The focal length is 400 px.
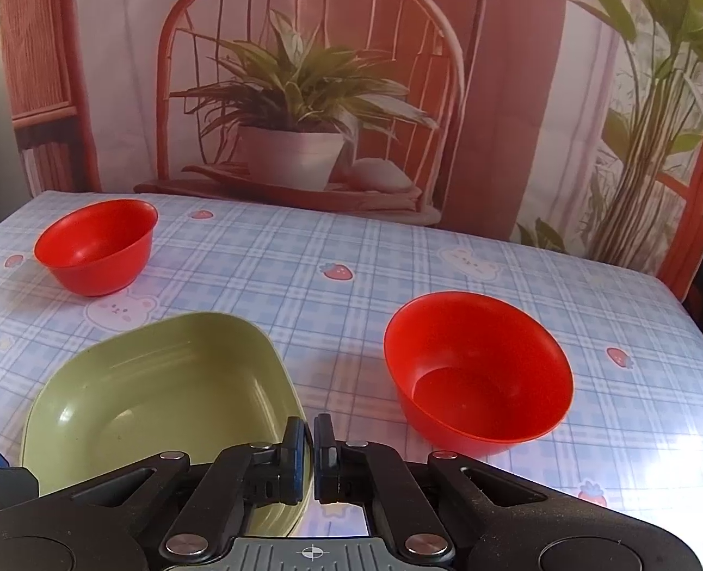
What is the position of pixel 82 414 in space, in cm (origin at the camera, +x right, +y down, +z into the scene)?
(-14.4, 6.7, 17.6)

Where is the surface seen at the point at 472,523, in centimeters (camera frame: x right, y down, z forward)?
(2.3, 4.2, 6.1)

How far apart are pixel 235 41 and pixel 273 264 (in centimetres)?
32.3

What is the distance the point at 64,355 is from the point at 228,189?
388mm

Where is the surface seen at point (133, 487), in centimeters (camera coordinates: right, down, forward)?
(-4.5, 4.1, 6.8)

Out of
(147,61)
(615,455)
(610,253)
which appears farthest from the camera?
(610,253)

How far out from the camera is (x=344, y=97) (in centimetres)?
49.3

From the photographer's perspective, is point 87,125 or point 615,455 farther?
point 87,125

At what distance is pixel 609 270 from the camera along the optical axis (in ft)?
1.488

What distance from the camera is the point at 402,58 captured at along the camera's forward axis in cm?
45.6

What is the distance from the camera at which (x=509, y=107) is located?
478 millimetres

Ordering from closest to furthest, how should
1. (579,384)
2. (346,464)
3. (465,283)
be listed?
(346,464)
(579,384)
(465,283)

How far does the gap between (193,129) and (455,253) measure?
0.400 m

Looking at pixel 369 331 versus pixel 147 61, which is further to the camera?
pixel 147 61

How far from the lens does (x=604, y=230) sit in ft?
1.828

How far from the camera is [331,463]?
0.093m

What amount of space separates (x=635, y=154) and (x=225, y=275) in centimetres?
58.3

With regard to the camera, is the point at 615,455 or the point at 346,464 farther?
the point at 615,455

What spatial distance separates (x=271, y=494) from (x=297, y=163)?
51.7cm

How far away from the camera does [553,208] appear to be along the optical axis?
55.4 centimetres

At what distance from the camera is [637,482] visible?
0.690 ft

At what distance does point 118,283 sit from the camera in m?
0.306

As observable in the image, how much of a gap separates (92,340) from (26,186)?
0.574m
